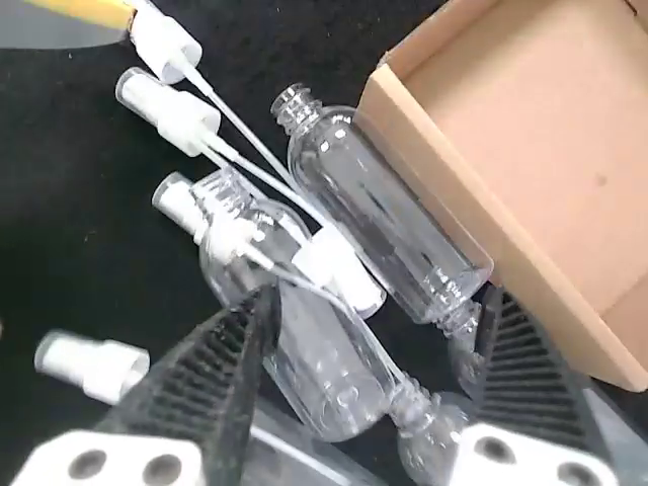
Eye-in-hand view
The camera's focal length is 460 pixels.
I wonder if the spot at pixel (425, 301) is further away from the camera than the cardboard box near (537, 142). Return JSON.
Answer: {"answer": false}
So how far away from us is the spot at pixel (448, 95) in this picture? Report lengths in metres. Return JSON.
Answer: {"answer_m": 0.225}
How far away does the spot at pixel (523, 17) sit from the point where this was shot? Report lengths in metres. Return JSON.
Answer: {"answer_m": 0.230}
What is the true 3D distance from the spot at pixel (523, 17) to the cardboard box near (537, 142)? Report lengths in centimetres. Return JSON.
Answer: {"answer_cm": 6.3}
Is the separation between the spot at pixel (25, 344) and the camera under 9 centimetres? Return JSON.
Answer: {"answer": false}
